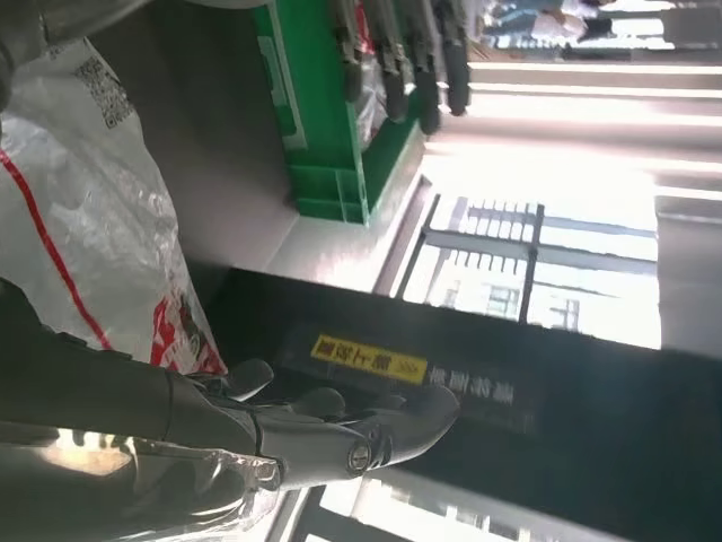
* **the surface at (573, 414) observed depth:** 13.1 in
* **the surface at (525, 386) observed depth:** 13.8 in
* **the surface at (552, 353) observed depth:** 14.3 in
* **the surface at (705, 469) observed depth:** 11.9 in
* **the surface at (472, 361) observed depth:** 14.5 in
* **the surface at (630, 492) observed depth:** 11.7 in
